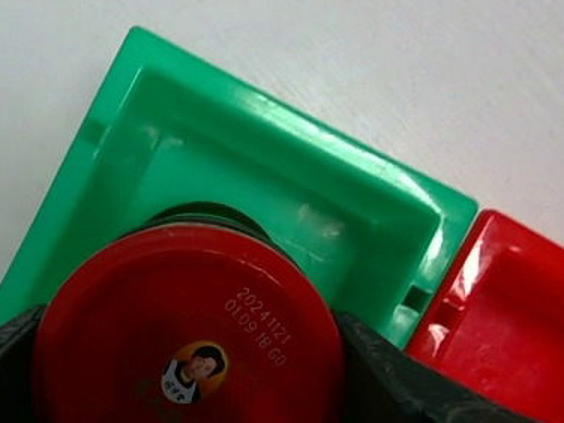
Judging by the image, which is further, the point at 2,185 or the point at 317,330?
the point at 2,185

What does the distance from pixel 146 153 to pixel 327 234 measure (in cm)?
8.5

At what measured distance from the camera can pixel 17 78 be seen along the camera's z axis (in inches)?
9.98

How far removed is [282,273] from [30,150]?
7.29 inches

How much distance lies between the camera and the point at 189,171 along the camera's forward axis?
25.6cm

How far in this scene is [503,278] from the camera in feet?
0.619

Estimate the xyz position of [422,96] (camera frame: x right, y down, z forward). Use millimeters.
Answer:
(59, -49, 265)

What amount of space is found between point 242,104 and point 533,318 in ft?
0.534

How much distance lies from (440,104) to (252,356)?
0.187 m

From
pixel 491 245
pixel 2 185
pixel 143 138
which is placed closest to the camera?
pixel 491 245

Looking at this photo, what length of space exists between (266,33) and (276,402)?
0.189 meters

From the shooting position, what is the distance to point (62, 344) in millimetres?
105

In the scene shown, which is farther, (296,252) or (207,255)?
(296,252)

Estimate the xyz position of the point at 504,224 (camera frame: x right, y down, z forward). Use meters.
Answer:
(0.065, 0.004, 0.182)

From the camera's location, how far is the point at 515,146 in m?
0.267

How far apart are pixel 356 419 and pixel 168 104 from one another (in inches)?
4.81

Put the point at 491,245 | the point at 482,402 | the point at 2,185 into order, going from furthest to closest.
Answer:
the point at 2,185
the point at 491,245
the point at 482,402

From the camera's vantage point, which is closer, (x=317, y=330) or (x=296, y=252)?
(x=317, y=330)

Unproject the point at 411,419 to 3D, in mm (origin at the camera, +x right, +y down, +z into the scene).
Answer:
(17, 28, 80)

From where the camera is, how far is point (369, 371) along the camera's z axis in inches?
4.00

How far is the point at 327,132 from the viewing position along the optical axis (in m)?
0.184

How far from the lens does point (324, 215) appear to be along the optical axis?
0.258 metres

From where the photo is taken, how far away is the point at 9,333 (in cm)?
11.3
